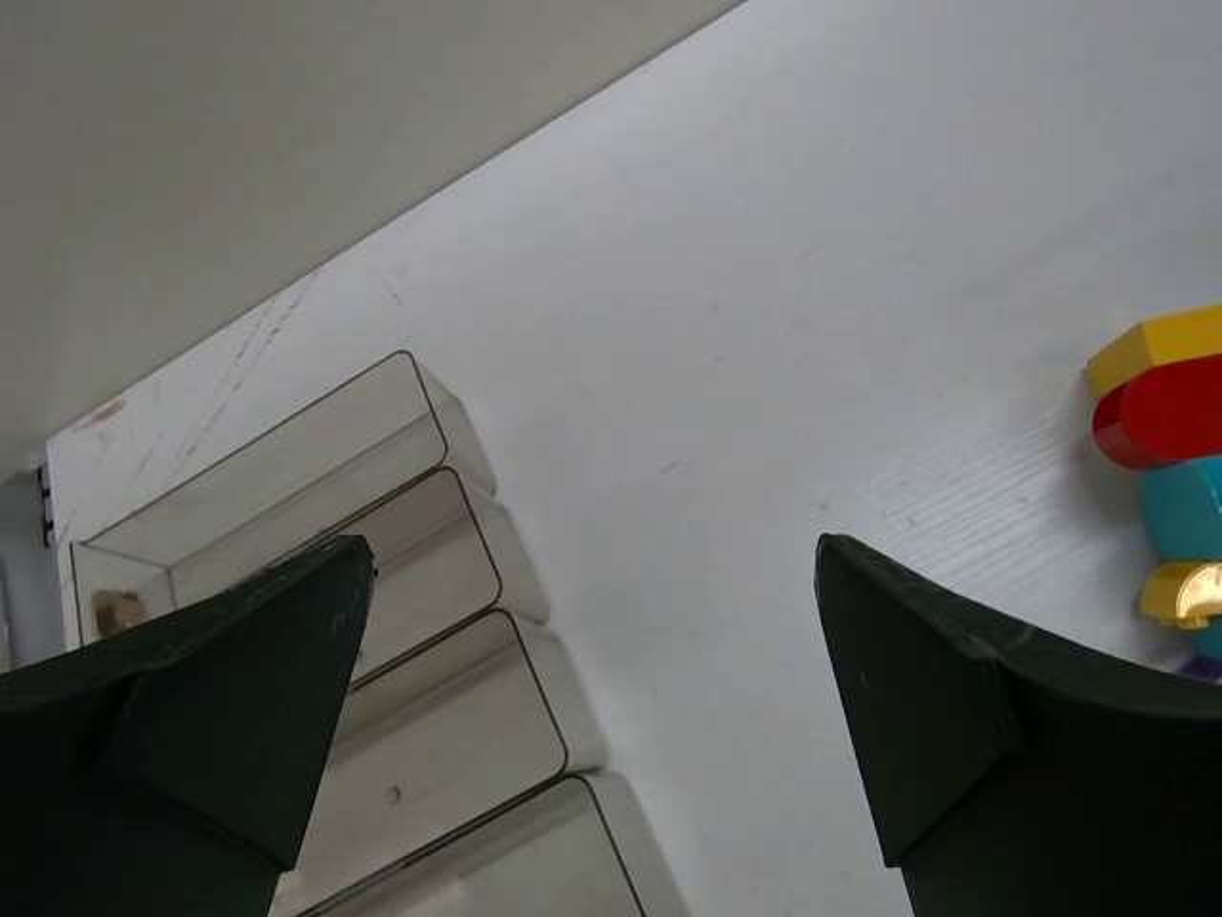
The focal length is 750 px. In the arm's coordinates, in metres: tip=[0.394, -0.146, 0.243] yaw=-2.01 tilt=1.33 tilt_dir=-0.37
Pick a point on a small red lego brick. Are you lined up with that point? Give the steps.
Small red lego brick: at (1156, 421)
Going straight down, the gripper lands at: (748, 697)
Offset right in the picture ≈ 0.173 m
Offset up in the picture ≈ 0.087 m
Picture right, in the arm's axes = (cos(yaw), sin(yaw)) = (cos(-2.01), sin(-2.01)) = (-0.425, -0.905)
Picture up, in the arm's axes = (-sin(yaw), cos(yaw)) = (0.905, -0.425)
Move = offset right * picture right + offset up * picture up = 0.173 * (-0.425, -0.905) + 0.087 * (0.905, -0.425) = (0.005, -0.194) m
New position = tip + move = (0.394, -0.146) + (0.005, -0.194) = (0.399, -0.340) m
Distance to move = sqrt(0.005^2 + (-0.194)^2) = 0.194 m
Lined up (within 0.02 m)? 0.194 >= 0.02, so no
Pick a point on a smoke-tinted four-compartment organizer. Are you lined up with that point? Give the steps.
Smoke-tinted four-compartment organizer: at (461, 803)
Going straight down, the gripper lands at: (748, 697)
Offset right in the picture ≈ -0.145 m
Offset up in the picture ≈ -0.044 m
Picture right, in the arm's axes = (cos(yaw), sin(yaw)) = (cos(-2.01), sin(-2.01)) = (-0.425, -0.905)
Picture up, in the arm's axes = (-sin(yaw), cos(yaw)) = (0.905, -0.425)
Move = offset right * picture right + offset up * picture up = -0.145 * (-0.425, -0.905) + (-0.044) * (0.905, -0.425) = (0.022, 0.150) m
New position = tip + move = (0.394, -0.146) + (0.022, 0.150) = (0.416, 0.004) m
Distance to move = sqrt(0.022^2 + 0.150^2) = 0.152 m
Lined up (within 0.02 m)? 0.152 >= 0.02, so no
